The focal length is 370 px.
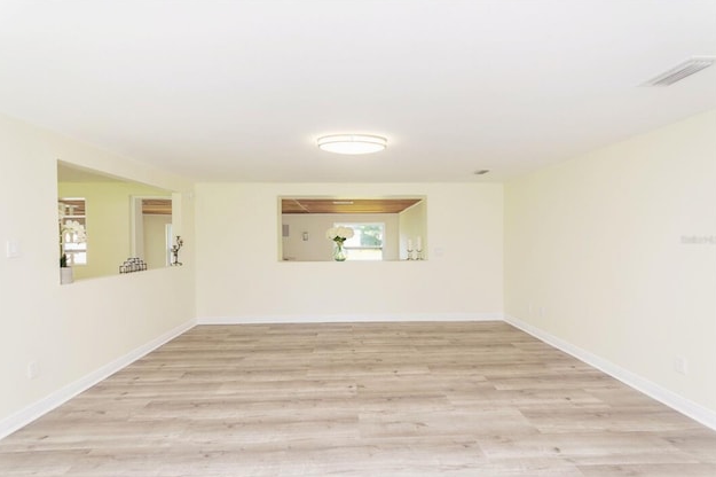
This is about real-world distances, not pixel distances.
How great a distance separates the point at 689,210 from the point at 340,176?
351cm

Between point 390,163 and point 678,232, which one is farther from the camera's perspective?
point 390,163

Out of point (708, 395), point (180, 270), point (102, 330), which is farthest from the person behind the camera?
point (180, 270)

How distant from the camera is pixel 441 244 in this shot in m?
5.75

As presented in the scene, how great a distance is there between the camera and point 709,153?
258 cm

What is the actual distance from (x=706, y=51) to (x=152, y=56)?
2.52m

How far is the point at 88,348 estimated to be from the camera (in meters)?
3.26

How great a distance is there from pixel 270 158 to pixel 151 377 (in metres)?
2.42

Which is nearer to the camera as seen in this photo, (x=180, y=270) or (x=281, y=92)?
(x=281, y=92)

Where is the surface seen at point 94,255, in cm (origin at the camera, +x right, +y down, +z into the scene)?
(-401, 25, 560)

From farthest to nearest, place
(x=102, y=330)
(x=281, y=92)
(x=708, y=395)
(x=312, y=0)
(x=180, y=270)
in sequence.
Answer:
(x=180, y=270) → (x=102, y=330) → (x=708, y=395) → (x=281, y=92) → (x=312, y=0)

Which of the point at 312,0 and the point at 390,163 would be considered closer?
the point at 312,0

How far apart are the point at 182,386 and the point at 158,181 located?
2535 millimetres

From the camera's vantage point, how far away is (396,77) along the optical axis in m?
1.95

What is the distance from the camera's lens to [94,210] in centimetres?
557

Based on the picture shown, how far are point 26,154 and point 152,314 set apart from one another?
7.64 feet

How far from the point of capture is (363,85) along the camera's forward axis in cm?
204

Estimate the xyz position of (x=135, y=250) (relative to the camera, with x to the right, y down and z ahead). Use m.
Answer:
(-3.39, 0.18, 5.61)

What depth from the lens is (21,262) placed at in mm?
2583

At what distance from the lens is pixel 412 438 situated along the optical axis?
2.39 metres

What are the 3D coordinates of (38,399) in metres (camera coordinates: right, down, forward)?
(-2.34, 1.18, 2.69)

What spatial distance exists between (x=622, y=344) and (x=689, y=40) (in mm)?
2705

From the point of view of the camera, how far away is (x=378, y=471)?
2059 mm
